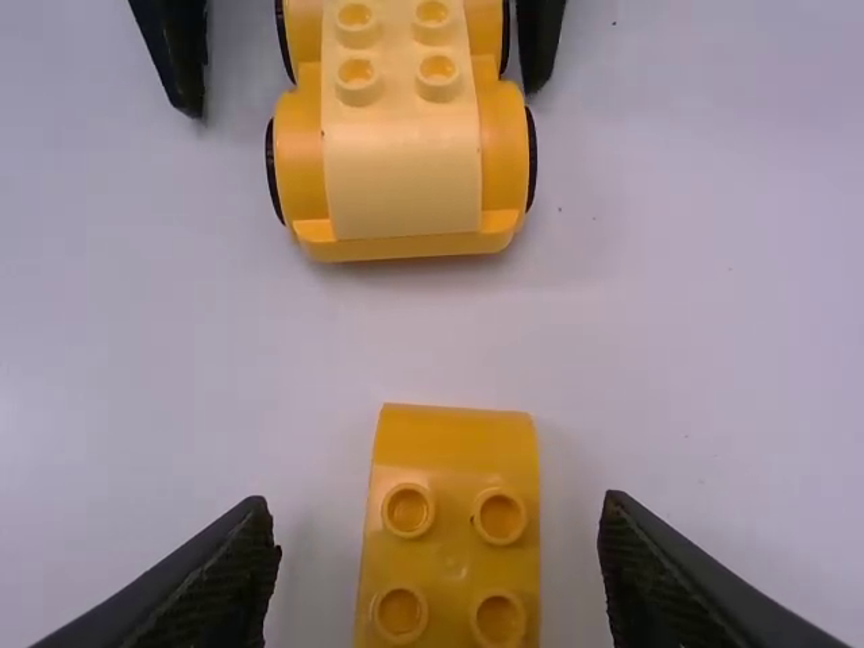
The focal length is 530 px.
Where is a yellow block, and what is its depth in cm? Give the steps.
Location: (451, 533)
Edges: (365, 526), (539, 526)
Size in the image = 539 - 365 = 174 px
Physical size ≈ 3.1 cm
Distance from the camera = focal length · physical size / size in the image = 530 · 3.1 / 174 = 9.4 cm
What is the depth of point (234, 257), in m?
0.139
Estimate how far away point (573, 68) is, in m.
0.164
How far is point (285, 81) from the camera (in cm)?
16.1
